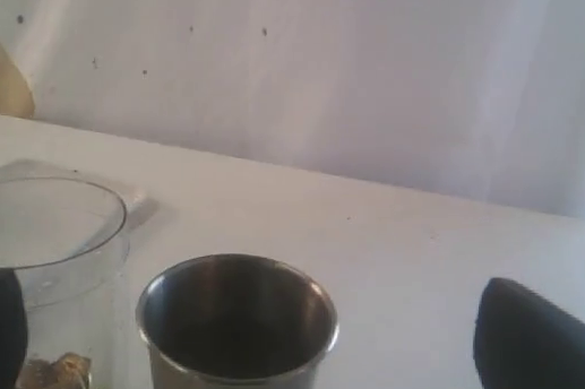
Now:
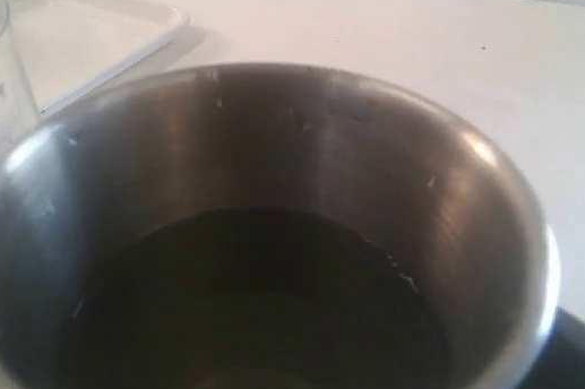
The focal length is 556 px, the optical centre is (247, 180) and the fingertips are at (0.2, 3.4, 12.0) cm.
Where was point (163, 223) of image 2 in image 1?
[201, 319]
